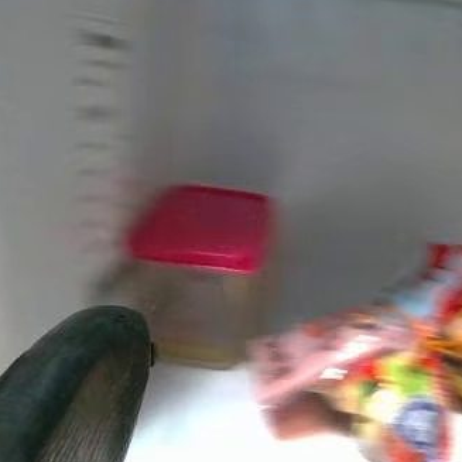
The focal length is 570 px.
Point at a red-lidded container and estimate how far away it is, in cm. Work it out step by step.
Pixel: (201, 243)
Edges: (139, 266), (264, 284)
Span in the image = sqrt((264 - 139)^2 + (284 - 266)^2) = 126 px
Physical span ≈ 5.8 cm
Distance from the camera = focal length * physical span / span in the image = 570 * 5.8 / 126 = 26.2 cm
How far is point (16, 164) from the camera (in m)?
0.163
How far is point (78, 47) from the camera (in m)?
0.191
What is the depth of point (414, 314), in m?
0.273
